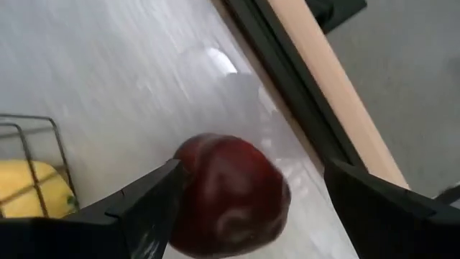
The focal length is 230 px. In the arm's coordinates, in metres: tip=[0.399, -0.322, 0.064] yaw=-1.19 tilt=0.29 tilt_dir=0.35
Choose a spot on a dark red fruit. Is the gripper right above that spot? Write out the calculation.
Dark red fruit: pixel (229, 194)
Going straight down, the gripper lands at: (253, 170)
Error right in the picture ≈ -0.011 m
Error up in the picture ≈ -0.009 m
Picture right, in the arm's axes = (cos(yaw), sin(yaw)) = (cos(-1.19), sin(-1.19)) = (0.372, -0.928)
Picture up, in the arm's axes = (-sin(yaw), cos(yaw)) = (0.928, 0.372)
Move = error right * picture right + error up * picture up = -0.011 * (0.372, -0.928) + (-0.009) * (0.928, 0.372) = (-0.012, 0.007) m
Goal = tip + move = (0.399, -0.322) + (-0.012, 0.007) = (0.387, -0.315) m
Length of the move = sqrt((-0.012)^2 + 0.007^2) = 0.014 m
Lined up (within 0.02 m)? 0.014 < 0.02, so yes
